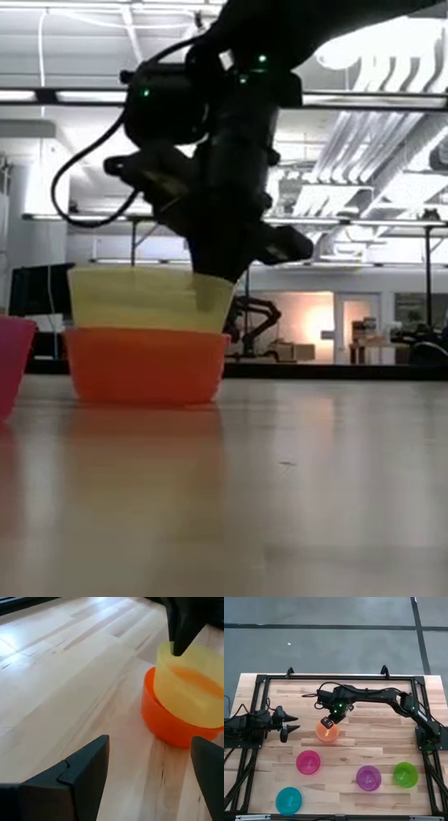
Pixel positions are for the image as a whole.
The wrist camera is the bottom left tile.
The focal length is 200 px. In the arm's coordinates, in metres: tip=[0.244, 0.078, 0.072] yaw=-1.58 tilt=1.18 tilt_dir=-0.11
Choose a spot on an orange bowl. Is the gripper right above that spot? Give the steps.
Orange bowl: pixel (167, 724)
Where the gripper would land: (122, 809)
Gap right in the image ≈ 0.038 m
Gap up in the image ≈ 0.081 m
Image right, in the arm's axes = (cos(yaw), sin(yaw)) = (cos(-1.58), sin(-1.58)) = (-0.009, -1.000)
Image up, in the arm's axes = (-sin(yaw), cos(yaw)) = (1.000, -0.009)
Move = gap right × image right + gap up × image up = 0.038 × (-0.009, -1.000) + 0.081 × (1.000, -0.009) = (0.081, -0.039) m
New position = tip + move = (0.244, 0.078) + (0.081, -0.039) = (0.325, 0.039) m
Length of the move = √(0.081² + (-0.039)²) = 0.090 m
Lined up (within 0.02 m)? 0.090 ≥ 0.02, so no
